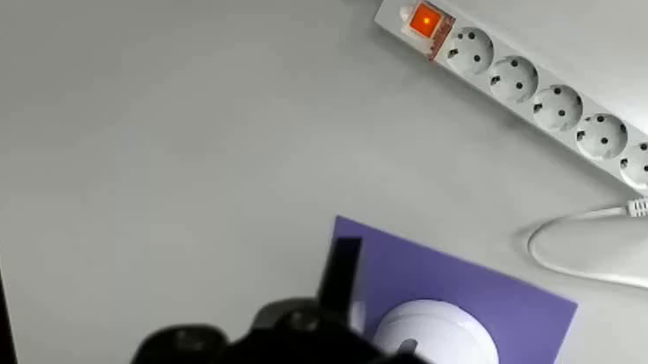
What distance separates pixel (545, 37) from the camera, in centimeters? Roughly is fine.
The z-distance from the camera to pixel (545, 37) is 52 centimeters.

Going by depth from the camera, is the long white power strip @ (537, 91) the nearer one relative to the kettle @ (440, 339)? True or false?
True.

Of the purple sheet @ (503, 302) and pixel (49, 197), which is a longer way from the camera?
For the purple sheet @ (503, 302) versus pixel (49, 197), the deeper object is pixel (49, 197).

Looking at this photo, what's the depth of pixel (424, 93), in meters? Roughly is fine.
Along the camera's viewing axis, pixel (424, 93) is 0.58 meters out.

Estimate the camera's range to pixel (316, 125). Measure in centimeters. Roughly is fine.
From where the picture was taken, pixel (316, 125) is about 64 centimeters away.

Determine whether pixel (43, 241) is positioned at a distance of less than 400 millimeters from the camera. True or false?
False.

